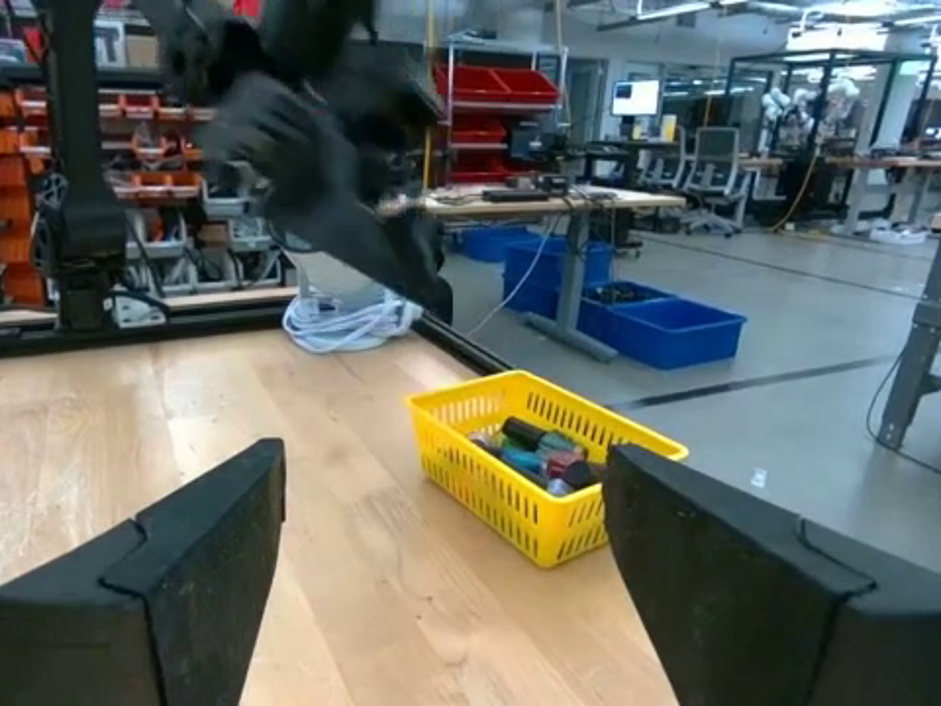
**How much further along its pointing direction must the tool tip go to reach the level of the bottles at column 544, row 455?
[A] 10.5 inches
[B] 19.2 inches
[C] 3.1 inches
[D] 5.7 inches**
A

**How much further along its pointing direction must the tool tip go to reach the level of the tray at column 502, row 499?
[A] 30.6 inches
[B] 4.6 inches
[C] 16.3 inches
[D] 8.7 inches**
D

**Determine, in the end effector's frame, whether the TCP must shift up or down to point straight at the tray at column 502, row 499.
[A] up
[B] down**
B

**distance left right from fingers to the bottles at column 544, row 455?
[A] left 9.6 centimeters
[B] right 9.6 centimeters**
B

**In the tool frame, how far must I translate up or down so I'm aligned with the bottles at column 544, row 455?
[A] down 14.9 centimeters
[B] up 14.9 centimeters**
A

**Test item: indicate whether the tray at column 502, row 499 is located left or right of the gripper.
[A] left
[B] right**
B

